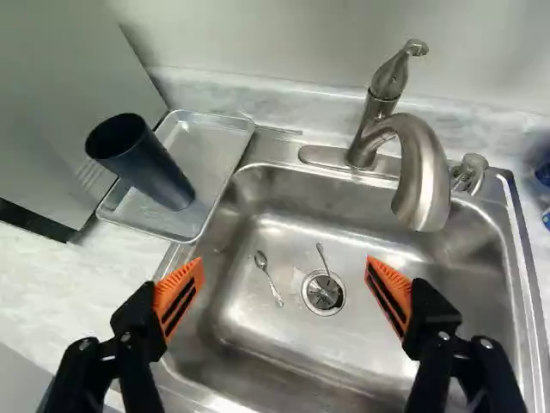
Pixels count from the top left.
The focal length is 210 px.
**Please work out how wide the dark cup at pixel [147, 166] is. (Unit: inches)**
3.3 in

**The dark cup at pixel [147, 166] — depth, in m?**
0.301 m

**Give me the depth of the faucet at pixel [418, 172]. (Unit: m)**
0.191 m

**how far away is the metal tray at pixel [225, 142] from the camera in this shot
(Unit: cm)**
49.2 cm

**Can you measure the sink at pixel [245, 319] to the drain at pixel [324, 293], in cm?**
21.2 cm

